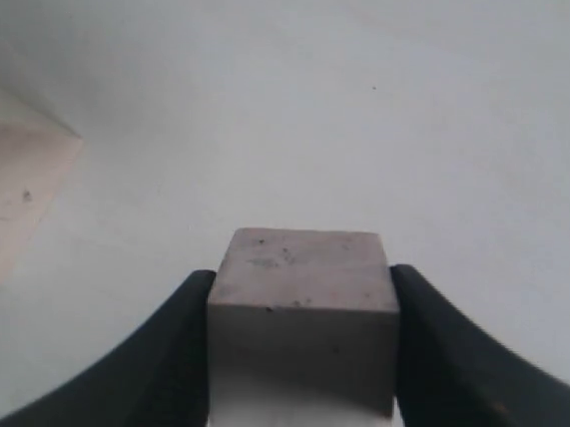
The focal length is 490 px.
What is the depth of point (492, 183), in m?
0.222
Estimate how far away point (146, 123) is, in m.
0.237
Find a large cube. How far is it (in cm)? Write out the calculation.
Position in the image: (302, 302)
Endpoints: (208, 327), (397, 327)
Size in pixels = 397 − 208 = 189 px
Real size ≈ 3.7 cm
Depth = focal length × real size / size in pixels = 490 × 3.7 / 189 = 9.6 cm
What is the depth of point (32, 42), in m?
0.244
